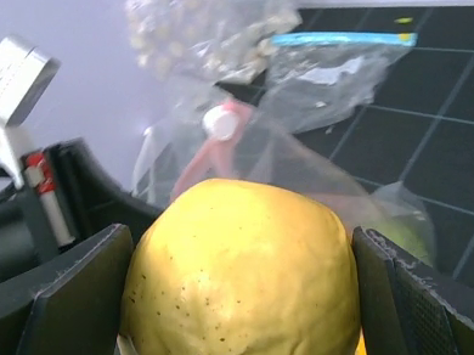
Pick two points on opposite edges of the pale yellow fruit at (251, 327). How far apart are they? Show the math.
Real size ≈ 6.5 cm
Endpoints: (120, 327), (359, 327)
Apparent size = 359 - 120 = 239 px
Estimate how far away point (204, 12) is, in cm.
82.5
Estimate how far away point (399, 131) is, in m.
0.58
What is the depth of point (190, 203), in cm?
13.2
